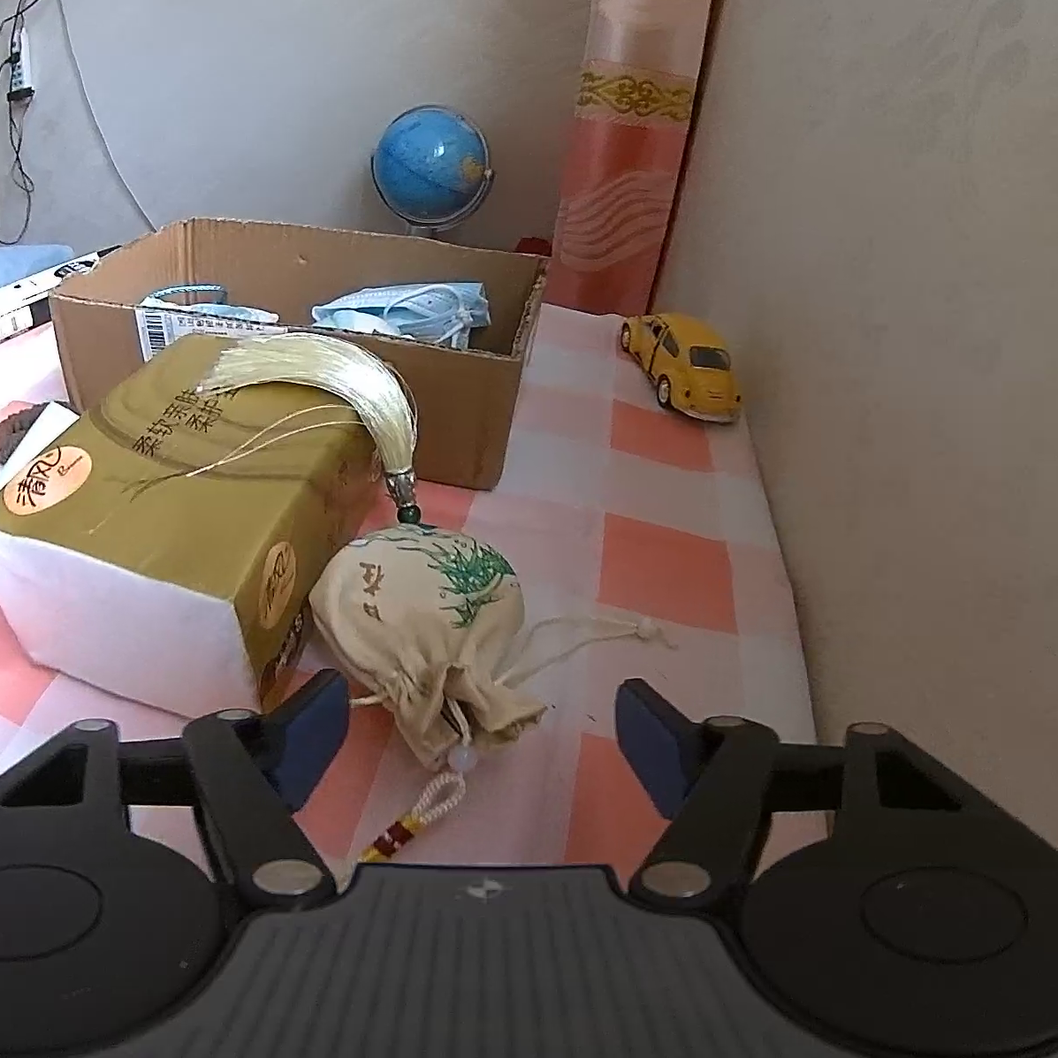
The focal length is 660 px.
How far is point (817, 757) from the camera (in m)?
0.08
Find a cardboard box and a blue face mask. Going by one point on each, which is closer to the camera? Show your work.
Cardboard box: at (140, 576), depth ≈ 14.1 cm
Blue face mask: at (430, 313), depth ≈ 32.6 cm
Compare the depths: 14.1 < 32.6
Answer: cardboard box
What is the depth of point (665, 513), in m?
0.28
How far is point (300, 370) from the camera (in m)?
0.20
